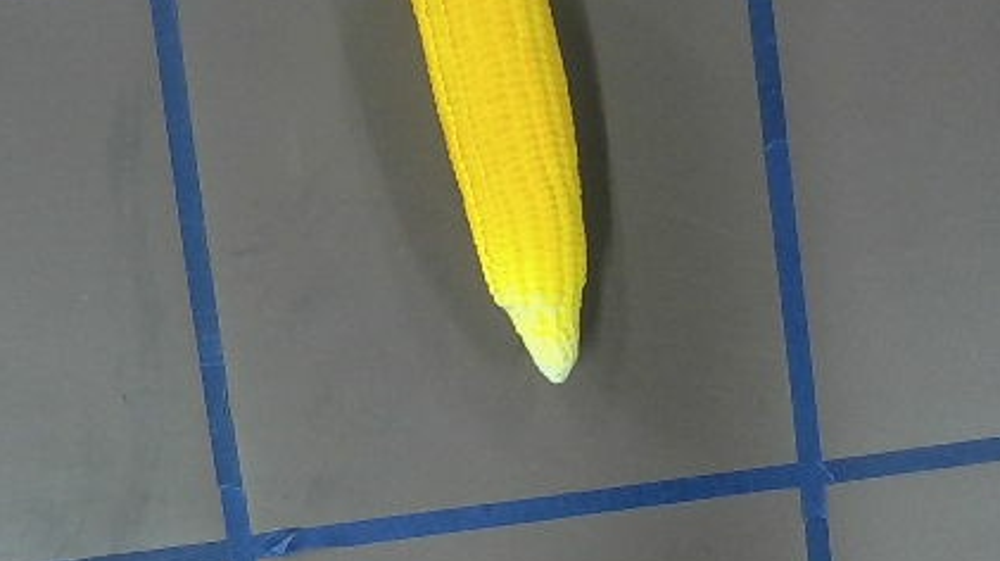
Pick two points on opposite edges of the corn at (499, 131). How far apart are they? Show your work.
Physical size ~ 4.6 cm
Opposite edges: (448, 142), (572, 116)
Size in the image = sqrt((572 - 448)**2 + (142 - 116)**2) = 127 px
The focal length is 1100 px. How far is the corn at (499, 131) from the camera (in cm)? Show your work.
Depth = focal length * physical size / size in the image = 1100 * 4.6 / 127 = 39.8 cm
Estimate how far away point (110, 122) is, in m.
0.430
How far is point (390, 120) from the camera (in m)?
0.435
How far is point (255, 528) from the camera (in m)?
0.446
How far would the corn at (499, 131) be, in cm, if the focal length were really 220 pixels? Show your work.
Depth = focal length * physical size / size in the image = 220 * 4.6 / 127 = 8.0 cm
